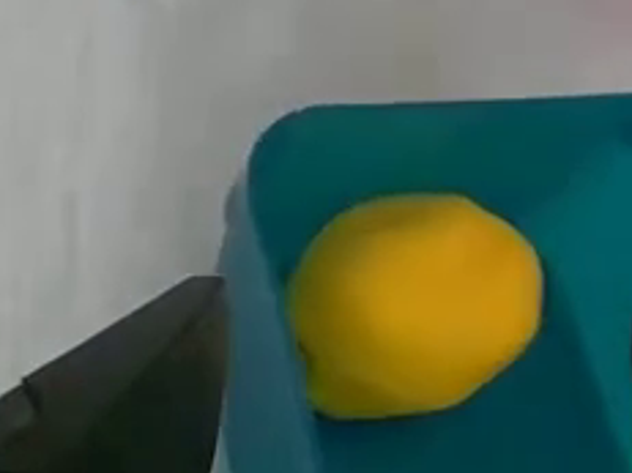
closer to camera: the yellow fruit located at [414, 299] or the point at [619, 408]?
The yellow fruit located at [414, 299], I think.
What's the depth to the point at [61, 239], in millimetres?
217 millimetres, roughly.
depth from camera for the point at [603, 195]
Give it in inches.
It's 9.3 inches away.
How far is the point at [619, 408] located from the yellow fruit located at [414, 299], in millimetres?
96 millimetres
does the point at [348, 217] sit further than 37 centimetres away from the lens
No.
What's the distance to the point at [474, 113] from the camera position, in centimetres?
Looks like 18.9 centimetres.
